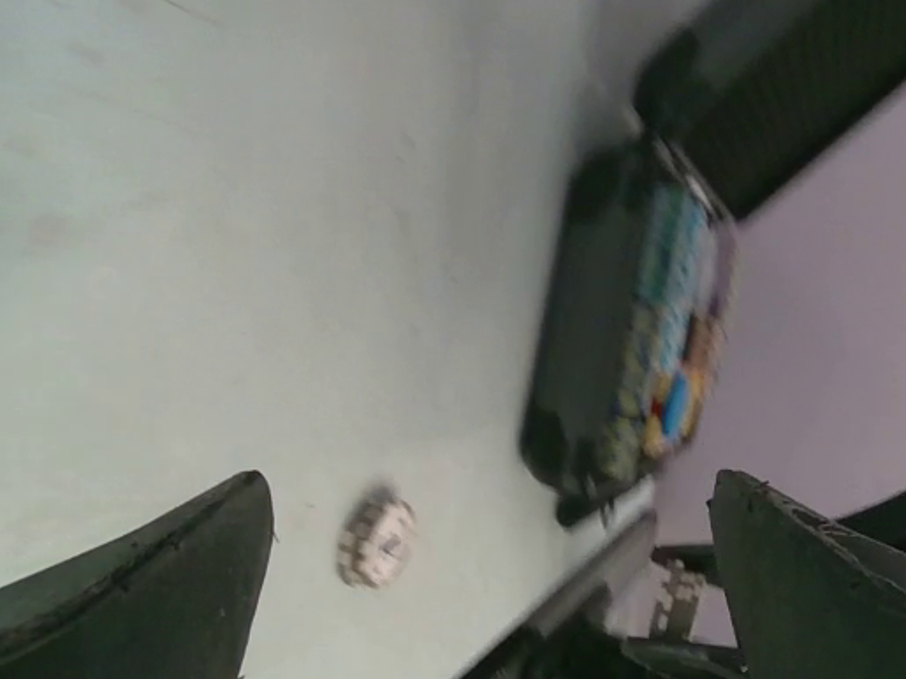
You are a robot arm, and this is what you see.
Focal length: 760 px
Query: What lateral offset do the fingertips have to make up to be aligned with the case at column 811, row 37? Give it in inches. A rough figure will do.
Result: right by 7 in
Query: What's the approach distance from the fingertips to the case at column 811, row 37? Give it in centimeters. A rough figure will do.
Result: 36 cm
